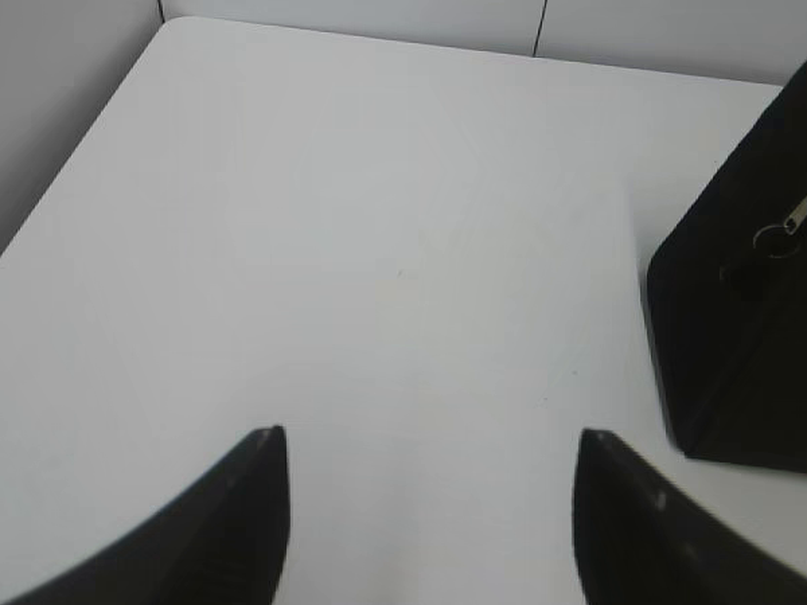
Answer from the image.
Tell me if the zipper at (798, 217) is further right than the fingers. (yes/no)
Yes.

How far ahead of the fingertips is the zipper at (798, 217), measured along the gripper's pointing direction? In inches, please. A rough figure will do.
Estimated 8 inches.

